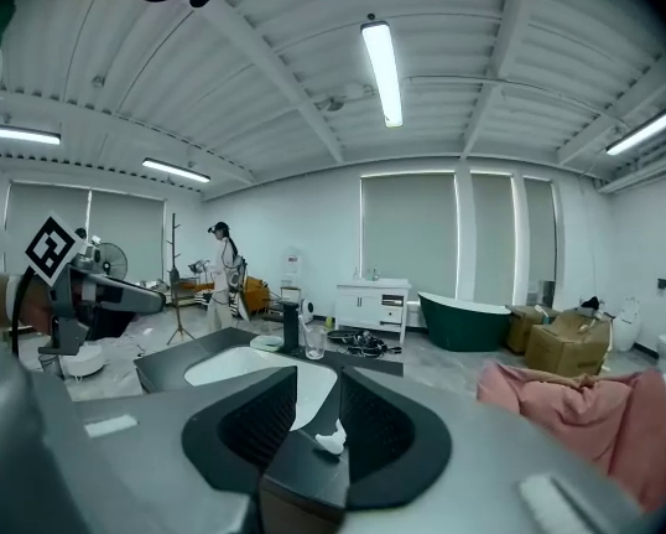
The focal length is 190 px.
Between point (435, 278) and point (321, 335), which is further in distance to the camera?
point (435, 278)

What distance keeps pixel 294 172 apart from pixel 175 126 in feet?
6.54

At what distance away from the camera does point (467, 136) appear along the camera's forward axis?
196.7 centimetres

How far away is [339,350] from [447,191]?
2.79m

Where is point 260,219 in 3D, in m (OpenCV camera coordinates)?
(-1.459, -0.971, 3.607)

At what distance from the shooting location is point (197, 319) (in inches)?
112.45

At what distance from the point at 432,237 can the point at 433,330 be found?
1.37 m

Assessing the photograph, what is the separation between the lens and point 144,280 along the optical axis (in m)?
3.11

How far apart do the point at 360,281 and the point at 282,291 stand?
1.17 meters

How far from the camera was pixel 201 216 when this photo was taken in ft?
13.70

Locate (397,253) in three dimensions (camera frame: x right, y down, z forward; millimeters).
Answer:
(1017, -217, 2889)

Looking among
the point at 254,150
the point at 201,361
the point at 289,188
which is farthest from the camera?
the point at 289,188

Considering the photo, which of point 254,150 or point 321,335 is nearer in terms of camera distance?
point 321,335

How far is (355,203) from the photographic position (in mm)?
3030

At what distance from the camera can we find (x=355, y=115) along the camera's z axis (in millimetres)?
1966

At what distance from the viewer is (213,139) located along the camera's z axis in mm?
2103

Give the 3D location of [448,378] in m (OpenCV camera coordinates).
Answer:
(1.120, 1.038, 1.488)

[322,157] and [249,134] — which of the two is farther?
[322,157]

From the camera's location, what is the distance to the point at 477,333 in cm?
190.4

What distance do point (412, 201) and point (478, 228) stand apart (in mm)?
1084

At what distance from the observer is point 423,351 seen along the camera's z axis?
2057 mm

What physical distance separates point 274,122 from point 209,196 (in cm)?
304.7

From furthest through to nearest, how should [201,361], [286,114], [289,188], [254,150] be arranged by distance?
1. [289,188]
2. [254,150]
3. [286,114]
4. [201,361]
